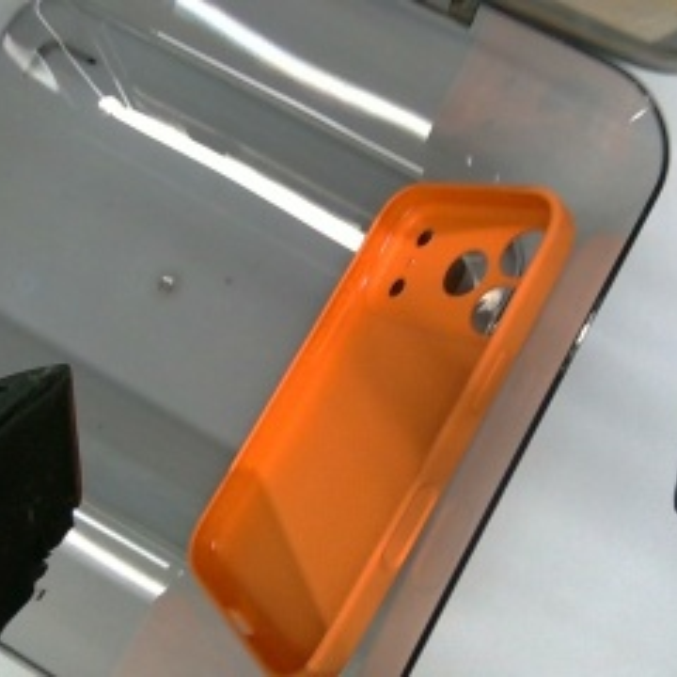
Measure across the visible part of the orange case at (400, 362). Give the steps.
Actual size ≈ 15.5 cm
Opposite edges: (246, 640), (499, 187)
Apparent size = √((499 - 246)² + (640 - 187)²) = 519 px
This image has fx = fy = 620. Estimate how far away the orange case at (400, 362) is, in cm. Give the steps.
Distance = focal length × actual size / apparent size = 620 × 15.5 / 519 = 18.5 cm
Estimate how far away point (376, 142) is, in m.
0.23
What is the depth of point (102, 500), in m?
0.22
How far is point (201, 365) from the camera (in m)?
0.23
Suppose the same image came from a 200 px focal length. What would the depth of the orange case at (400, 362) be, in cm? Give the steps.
Distance = focal length × actual size / apparent size = 200 × 15.5 / 519 = 6.0 cm
